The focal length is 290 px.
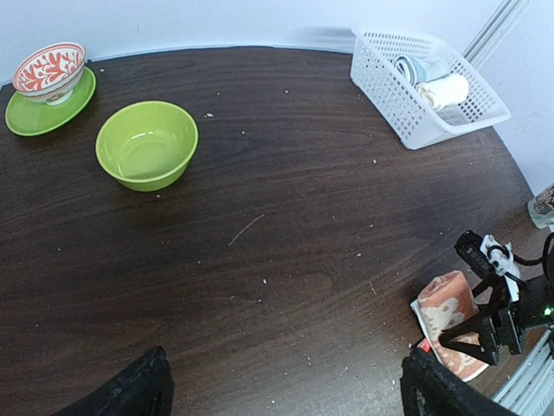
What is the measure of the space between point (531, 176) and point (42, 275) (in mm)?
1020

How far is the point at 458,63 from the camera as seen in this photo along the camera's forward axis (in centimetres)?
54.3

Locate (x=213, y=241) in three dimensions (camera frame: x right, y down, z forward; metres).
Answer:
(-0.076, 0.026, 0.305)

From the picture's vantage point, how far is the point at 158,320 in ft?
0.83

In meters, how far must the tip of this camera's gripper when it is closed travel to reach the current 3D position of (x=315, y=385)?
0.21

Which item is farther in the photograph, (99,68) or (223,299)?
(99,68)

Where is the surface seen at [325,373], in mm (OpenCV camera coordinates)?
(43, 163, 273)

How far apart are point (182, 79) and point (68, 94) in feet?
0.58

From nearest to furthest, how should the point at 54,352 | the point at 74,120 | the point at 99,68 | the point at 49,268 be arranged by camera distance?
the point at 54,352
the point at 49,268
the point at 74,120
the point at 99,68

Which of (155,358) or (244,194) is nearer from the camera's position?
(155,358)

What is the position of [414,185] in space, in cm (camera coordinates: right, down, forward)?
(20.5, -4.9, 42.7)

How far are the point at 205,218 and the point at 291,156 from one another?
0.14 m

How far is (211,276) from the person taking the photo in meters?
0.29

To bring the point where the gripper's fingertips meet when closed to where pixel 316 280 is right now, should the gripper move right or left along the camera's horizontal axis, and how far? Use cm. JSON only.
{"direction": "right", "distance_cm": 3.5}

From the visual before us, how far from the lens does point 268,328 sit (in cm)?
28.0

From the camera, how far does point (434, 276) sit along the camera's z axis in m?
0.36

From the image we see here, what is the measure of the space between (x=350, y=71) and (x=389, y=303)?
0.44 metres

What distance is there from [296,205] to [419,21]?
585 mm

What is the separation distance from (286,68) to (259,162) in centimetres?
22.5

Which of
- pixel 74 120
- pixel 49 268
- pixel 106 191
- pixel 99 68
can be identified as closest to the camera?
pixel 49 268

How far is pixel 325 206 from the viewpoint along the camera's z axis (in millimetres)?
363

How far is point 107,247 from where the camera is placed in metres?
0.27

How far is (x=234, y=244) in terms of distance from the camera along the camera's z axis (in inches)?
12.20

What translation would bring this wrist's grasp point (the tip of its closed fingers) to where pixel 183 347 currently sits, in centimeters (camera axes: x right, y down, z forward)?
(-9.7, 7.3, 15.6)

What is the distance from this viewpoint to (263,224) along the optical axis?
1.083 feet

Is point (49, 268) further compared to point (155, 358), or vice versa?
point (49, 268)

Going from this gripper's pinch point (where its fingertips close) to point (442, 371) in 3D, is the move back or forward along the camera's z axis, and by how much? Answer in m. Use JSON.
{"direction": "back", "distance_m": 0.022}
